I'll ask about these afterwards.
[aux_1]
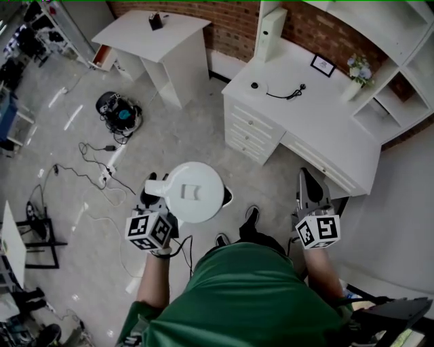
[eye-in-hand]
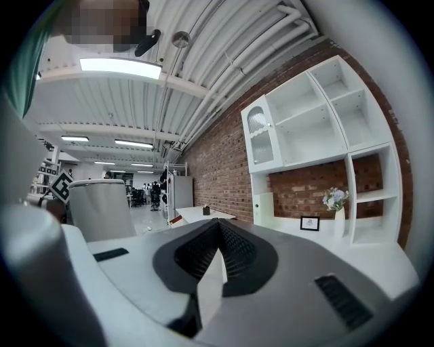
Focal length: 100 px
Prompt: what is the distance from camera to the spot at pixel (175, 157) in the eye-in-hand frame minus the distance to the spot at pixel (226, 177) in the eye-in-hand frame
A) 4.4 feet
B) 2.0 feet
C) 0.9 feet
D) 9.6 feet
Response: D) 9.6 feet

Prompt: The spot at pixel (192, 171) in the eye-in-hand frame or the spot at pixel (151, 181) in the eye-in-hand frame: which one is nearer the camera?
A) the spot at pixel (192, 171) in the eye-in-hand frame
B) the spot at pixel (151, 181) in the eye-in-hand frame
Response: A) the spot at pixel (192, 171) in the eye-in-hand frame

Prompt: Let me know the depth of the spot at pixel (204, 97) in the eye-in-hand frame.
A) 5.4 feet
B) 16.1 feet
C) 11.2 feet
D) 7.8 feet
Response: A) 5.4 feet

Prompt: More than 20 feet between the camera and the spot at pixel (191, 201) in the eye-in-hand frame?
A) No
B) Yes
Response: A) No

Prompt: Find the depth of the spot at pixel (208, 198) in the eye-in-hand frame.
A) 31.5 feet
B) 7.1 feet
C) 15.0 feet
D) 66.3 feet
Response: B) 7.1 feet

